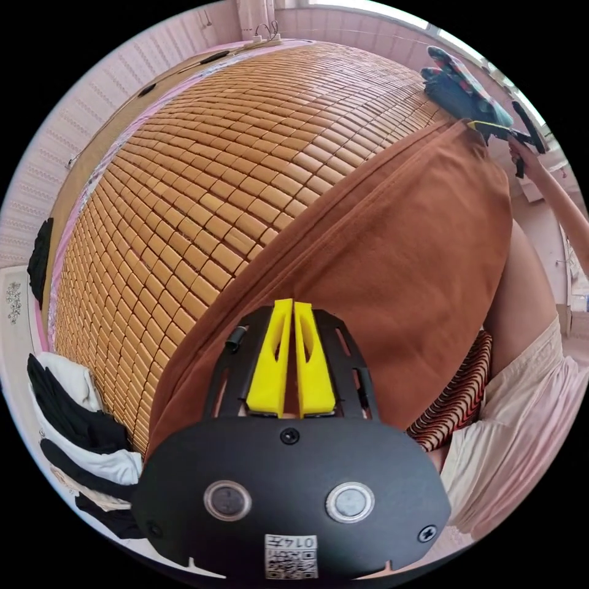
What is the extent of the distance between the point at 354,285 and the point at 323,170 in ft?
0.516

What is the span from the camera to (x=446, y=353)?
0.508ft

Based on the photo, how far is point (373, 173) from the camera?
16.7 centimetres

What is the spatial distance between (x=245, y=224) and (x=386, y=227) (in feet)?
0.531

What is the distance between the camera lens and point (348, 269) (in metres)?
0.162

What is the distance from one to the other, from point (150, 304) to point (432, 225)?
389 millimetres

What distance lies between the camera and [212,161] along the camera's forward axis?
7.67 inches

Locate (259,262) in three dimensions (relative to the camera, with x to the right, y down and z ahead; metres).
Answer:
(-0.036, -0.036, 0.163)

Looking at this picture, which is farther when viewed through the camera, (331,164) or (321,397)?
(331,164)

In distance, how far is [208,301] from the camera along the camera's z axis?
186 millimetres

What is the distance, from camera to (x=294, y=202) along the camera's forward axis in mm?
187

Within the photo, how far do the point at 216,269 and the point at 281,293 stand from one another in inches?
3.50

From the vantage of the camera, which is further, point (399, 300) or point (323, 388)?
point (399, 300)

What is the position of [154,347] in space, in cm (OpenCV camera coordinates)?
(-19.8, 6.7, 18.7)

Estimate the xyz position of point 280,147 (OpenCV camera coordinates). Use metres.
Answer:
(-0.023, -0.219, 0.190)

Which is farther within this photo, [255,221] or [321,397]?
[255,221]

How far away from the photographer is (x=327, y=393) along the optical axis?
0.065m

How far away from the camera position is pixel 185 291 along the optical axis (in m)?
0.189

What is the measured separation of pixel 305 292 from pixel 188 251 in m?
0.159

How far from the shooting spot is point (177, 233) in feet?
0.630

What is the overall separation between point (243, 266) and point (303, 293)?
0.247 ft
